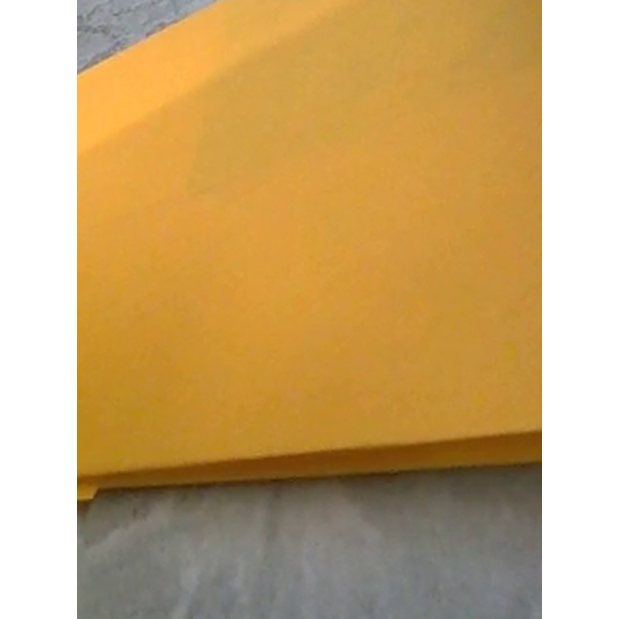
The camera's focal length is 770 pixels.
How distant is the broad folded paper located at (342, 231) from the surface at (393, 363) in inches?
0.8
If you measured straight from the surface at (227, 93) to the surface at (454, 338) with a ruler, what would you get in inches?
2.2
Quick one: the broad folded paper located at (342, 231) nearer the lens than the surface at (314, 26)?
yes
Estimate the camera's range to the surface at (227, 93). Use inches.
4.2
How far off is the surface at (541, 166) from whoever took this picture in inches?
3.2
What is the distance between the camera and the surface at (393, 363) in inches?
2.6
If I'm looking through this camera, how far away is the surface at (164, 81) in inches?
4.5
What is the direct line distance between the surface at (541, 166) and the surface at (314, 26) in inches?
2.0
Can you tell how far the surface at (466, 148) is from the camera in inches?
3.4
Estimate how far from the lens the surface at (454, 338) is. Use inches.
2.7
